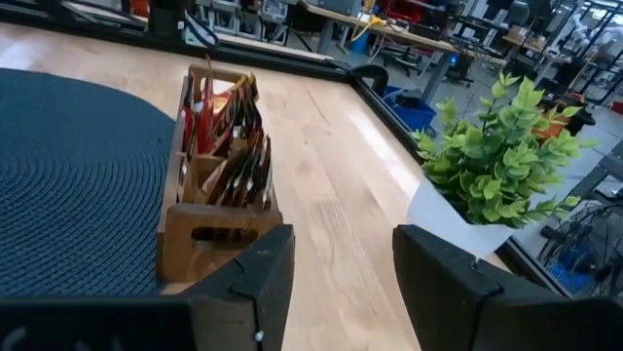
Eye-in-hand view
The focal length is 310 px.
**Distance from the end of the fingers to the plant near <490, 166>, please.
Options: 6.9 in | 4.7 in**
6.9 in

